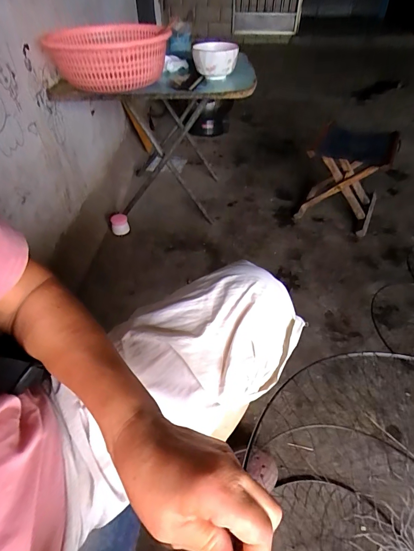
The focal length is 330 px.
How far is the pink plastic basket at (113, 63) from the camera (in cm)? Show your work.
Opposite edges: (39, 41), (171, 35)
Real size: about 35.8 cm
Apparent size = sqrt((171 - 39)^2 + (41 - 35)^2) = 132 px
Depth = focal length * real size / apparent size = 330 * 35.8 / 132 = 89.5 cm
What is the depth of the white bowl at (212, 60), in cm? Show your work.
Opposite edges: (192, 53), (238, 53)
Real size: about 13.3 cm
Apparent size = 238 - 192 = 46 px
Depth = focal length * real size / apparent size = 330 * 13.3 / 46 = 95.4 cm
